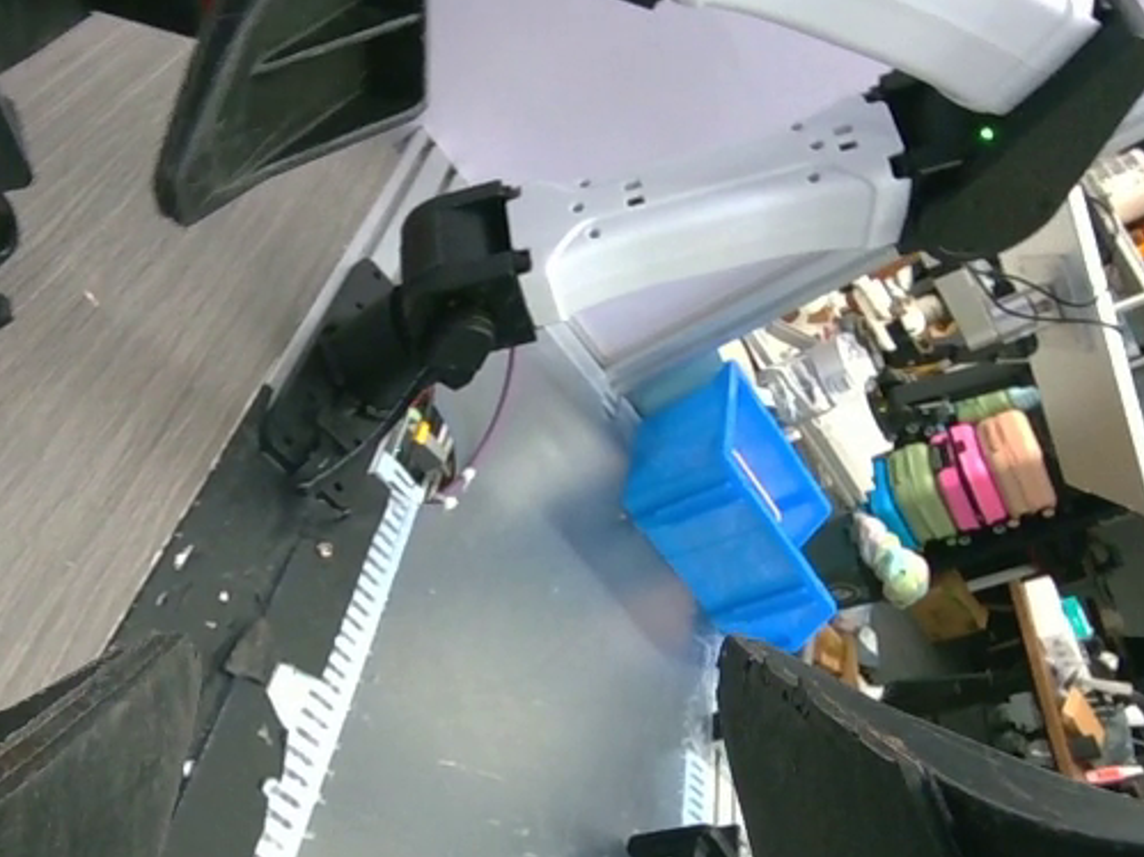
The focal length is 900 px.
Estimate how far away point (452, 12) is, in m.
0.692
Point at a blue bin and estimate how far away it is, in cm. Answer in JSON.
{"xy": [725, 498], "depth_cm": 76.4}
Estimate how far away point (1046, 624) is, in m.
2.788
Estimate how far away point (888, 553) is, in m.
3.279
